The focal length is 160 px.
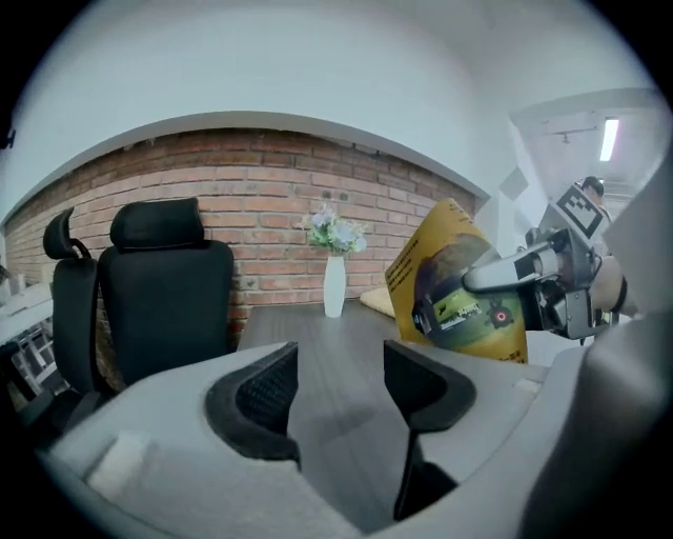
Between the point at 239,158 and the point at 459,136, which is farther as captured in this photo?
the point at 459,136

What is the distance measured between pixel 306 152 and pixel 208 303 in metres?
0.647

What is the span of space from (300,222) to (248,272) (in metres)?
0.272

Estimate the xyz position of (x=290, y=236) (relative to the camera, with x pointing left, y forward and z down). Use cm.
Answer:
(18.6, 57.8, -10.8)

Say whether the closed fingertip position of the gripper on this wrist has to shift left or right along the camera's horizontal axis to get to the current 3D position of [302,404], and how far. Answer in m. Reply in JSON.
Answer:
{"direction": "left", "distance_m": 0.072}

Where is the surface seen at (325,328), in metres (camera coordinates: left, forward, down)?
(0.044, 0.463, 0.198)

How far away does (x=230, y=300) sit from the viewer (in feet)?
1.747

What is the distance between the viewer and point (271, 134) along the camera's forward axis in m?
0.476

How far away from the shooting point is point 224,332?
42.7 centimetres

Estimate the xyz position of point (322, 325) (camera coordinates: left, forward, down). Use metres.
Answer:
(0.055, 0.479, 0.194)

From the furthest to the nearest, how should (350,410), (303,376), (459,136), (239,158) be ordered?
(459,136) → (239,158) → (303,376) → (350,410)

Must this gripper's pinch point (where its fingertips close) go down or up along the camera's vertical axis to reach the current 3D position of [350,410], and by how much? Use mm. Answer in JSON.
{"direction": "down", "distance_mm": 191}

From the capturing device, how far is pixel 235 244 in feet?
1.690

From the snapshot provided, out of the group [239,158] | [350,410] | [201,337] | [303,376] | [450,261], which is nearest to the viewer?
[450,261]

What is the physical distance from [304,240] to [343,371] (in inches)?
18.21

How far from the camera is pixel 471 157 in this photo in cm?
67.1

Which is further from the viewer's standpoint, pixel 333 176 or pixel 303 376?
pixel 333 176

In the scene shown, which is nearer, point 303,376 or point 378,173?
point 303,376

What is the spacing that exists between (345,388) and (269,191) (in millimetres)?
635

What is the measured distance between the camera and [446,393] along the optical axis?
1.54 inches

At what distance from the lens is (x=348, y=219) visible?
644 mm

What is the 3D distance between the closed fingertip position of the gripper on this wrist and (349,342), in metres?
0.332

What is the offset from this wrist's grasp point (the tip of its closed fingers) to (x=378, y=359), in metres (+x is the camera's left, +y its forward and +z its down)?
(-0.084, 0.228, 0.174)

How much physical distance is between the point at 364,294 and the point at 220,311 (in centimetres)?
54.5

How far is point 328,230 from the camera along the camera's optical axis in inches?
18.08

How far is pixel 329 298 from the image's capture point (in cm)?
52.4

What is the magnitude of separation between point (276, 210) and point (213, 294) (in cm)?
36.1
